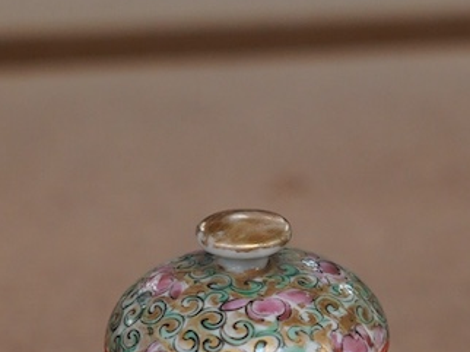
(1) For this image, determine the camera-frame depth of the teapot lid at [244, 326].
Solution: 0.669 m
